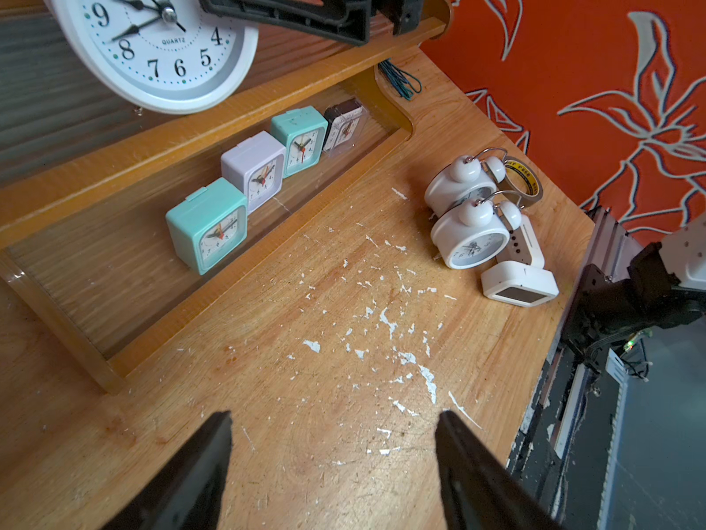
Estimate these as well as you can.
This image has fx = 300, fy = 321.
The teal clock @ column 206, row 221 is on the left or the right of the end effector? left
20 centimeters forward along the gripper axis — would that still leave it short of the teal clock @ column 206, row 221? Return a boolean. false
